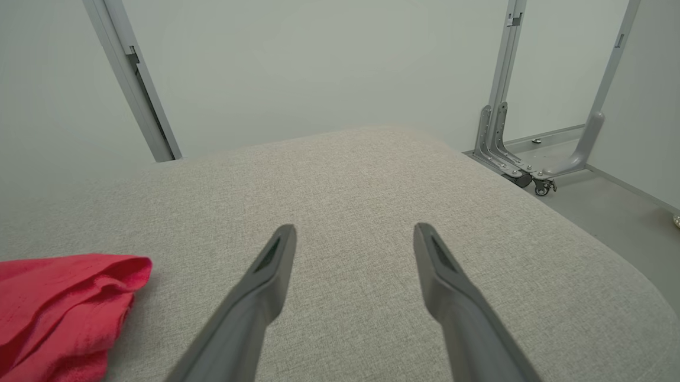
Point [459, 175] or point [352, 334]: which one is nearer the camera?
point [352, 334]
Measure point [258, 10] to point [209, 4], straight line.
98mm
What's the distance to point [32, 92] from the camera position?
581mm
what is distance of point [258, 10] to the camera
632mm
